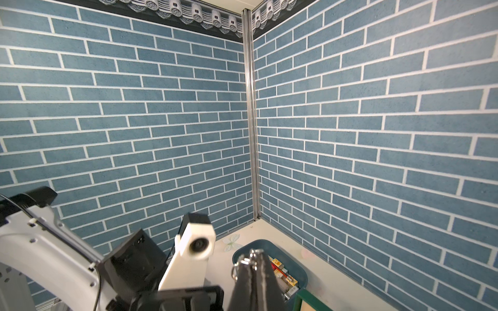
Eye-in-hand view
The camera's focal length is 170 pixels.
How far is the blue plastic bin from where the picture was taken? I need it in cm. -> roughly 57.4 cm
